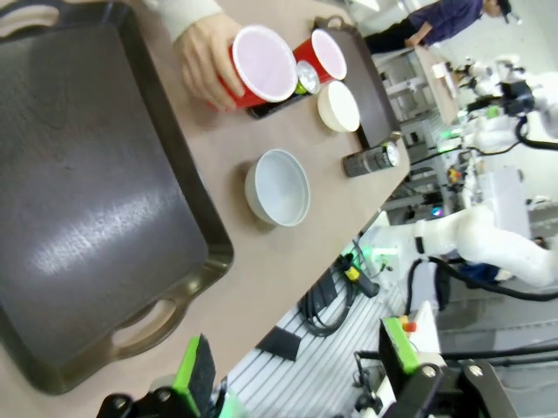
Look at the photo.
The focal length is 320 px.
1. With x growing to the right, is centre_x minus the black can located at (367, 161)'s x less than zero?
Yes
2. If someone blew on the black can located at (367, 161) from the side facing the middle of the photo, which way would it drift in the image, left or right?
Right
